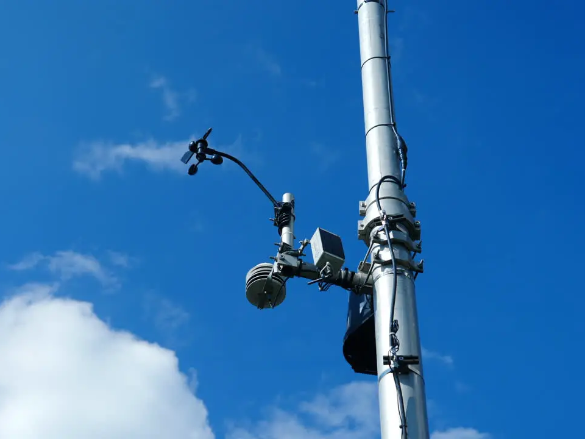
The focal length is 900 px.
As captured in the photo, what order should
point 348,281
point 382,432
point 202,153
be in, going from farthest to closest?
point 202,153 → point 348,281 → point 382,432

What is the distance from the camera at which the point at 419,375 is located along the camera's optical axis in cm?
802

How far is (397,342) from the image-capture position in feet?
26.4

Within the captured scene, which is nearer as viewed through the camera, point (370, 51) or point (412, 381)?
point (412, 381)

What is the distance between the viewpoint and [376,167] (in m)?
9.69

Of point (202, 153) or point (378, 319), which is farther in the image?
point (202, 153)

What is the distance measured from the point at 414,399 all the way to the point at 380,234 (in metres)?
1.84

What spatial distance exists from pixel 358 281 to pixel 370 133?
1929 mm

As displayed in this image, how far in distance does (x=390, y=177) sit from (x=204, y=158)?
2.64m

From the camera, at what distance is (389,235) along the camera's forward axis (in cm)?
887

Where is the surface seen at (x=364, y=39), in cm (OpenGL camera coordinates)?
(91, 226, -1133)

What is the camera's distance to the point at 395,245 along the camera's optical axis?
8.96 m

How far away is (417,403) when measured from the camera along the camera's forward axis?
7.87 metres

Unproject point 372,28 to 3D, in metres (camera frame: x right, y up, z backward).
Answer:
(1.01, 2.42, -11.39)

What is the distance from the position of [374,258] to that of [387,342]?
1.03 m

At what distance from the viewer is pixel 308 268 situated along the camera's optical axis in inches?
370

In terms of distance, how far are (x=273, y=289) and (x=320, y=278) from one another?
71cm

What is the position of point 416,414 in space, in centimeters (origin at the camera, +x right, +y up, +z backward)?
(107, -168, -776)

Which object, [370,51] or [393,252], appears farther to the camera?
[370,51]

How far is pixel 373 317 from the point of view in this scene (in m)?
8.99

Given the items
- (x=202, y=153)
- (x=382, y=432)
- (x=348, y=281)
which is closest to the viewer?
(x=382, y=432)

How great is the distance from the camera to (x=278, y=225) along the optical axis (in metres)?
10.5

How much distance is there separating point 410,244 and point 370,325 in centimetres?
92
